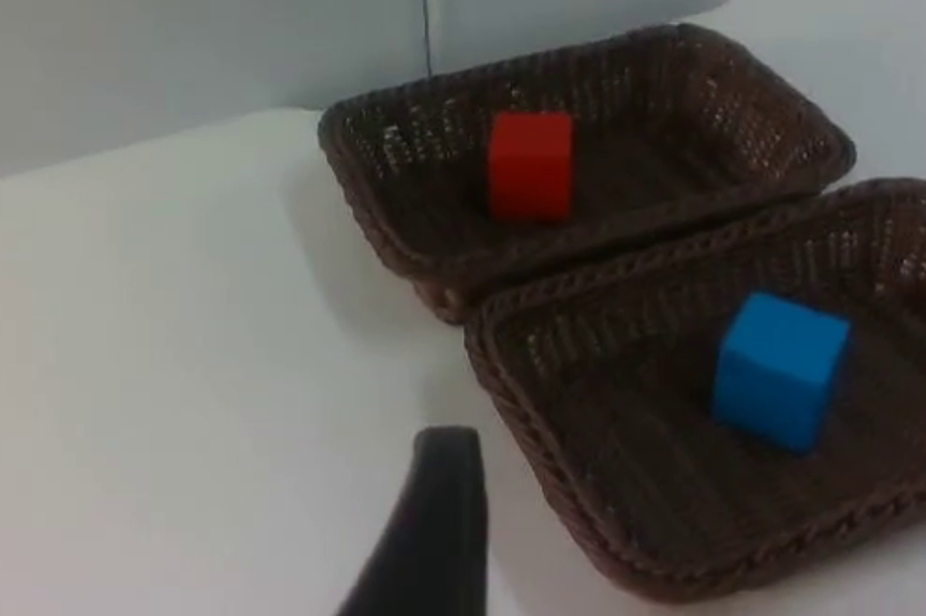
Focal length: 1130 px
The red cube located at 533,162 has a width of 0.052 m.
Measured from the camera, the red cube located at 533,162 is 0.682 m away.
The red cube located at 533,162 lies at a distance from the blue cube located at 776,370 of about 0.198 m.
